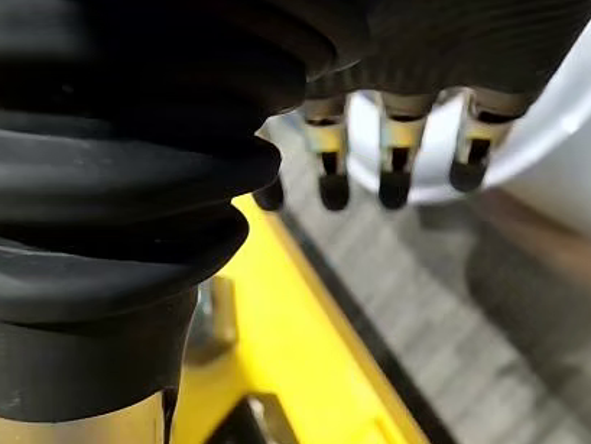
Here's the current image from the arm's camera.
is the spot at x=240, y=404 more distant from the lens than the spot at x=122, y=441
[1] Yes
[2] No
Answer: 1
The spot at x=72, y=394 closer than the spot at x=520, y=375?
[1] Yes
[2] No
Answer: 1
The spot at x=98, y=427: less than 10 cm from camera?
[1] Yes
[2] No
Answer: 1
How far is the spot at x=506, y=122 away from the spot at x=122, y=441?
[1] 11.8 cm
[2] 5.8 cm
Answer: 1
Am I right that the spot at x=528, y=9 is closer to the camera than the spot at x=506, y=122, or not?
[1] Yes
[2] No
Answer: 1
